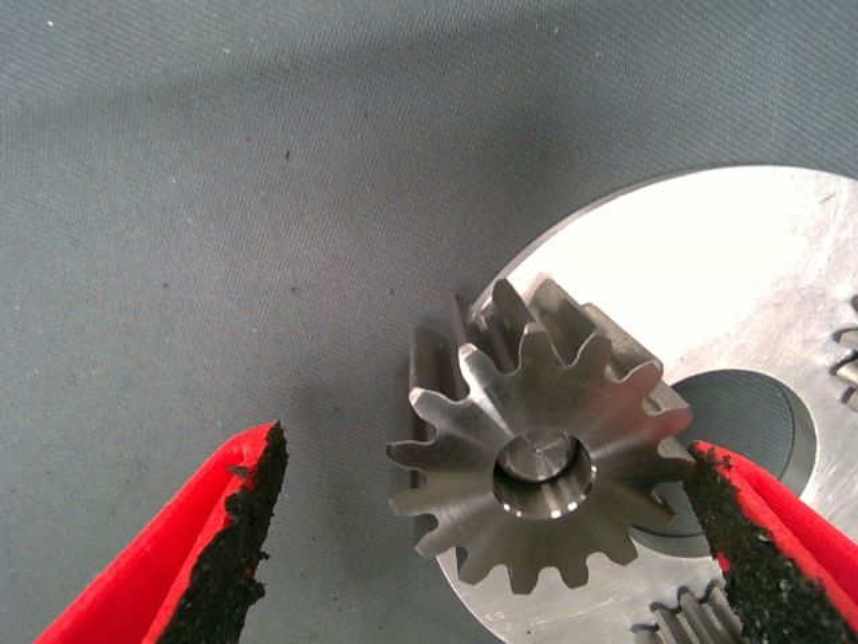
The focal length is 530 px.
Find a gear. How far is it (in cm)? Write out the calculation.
Pixel: (543, 466)
Endpoints: (459, 567), (627, 334)
Apparent size = sqrt((627 - 459)^2 + (567 - 334)^2) = 287 px
True size ≈ 5.2 cm
Depth = focal length * true size / apparent size = 530 * 5.2 / 287 = 9.6 cm
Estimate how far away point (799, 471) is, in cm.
13.4
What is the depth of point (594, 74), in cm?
10.5
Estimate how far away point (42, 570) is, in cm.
13.3
